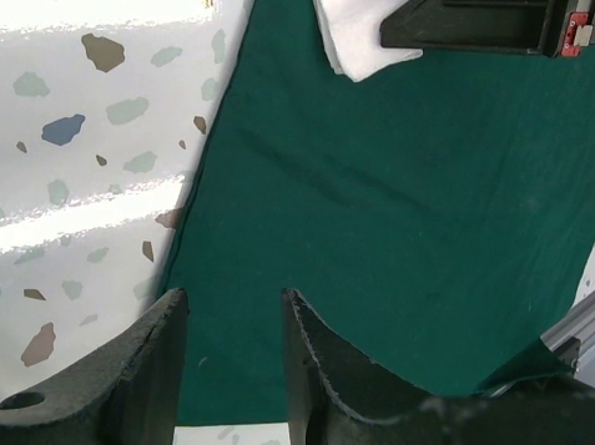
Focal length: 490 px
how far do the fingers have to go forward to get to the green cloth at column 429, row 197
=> 18.2 cm.
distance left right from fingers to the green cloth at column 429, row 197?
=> 14.2 cm to the right.
